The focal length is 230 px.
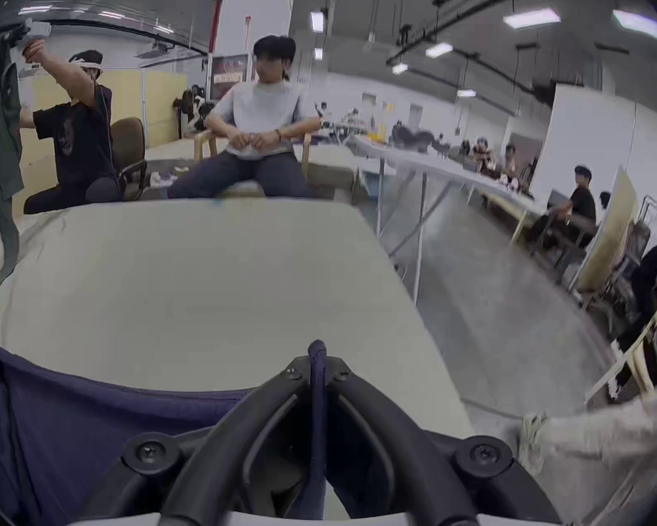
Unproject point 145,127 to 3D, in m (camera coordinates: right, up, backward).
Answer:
(-2.012, 1.507, -1.743)

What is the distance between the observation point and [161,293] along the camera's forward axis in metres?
0.349

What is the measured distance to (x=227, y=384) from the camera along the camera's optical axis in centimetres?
25.5

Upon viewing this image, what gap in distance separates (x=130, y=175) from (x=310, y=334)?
1319mm

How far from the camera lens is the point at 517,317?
1201 millimetres

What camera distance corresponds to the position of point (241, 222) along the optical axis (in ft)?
1.945

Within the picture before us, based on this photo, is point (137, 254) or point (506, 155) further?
point (506, 155)

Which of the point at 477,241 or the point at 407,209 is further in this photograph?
the point at 407,209

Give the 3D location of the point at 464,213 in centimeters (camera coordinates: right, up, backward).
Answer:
(189.0, 68.0, -283.7)

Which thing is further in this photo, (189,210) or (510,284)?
(510,284)

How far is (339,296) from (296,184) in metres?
0.601

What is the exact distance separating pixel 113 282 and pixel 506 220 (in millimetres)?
4320

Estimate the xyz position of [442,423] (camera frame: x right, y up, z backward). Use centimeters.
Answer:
(15.7, -21.6, -24.3)

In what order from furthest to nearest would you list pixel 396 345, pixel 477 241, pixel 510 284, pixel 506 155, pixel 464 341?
pixel 506 155 > pixel 477 241 > pixel 510 284 > pixel 464 341 > pixel 396 345

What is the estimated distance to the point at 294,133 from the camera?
0.974 metres

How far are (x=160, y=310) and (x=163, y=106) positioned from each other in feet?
10.034

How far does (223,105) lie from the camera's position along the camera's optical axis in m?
0.973

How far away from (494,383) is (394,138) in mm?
1146

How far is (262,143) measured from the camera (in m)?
0.913

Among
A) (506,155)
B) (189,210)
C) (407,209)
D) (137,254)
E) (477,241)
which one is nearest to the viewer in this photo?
(137,254)

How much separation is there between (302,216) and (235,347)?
44.9 centimetres

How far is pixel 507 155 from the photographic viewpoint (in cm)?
337.3

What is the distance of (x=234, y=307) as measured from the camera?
36.1 centimetres
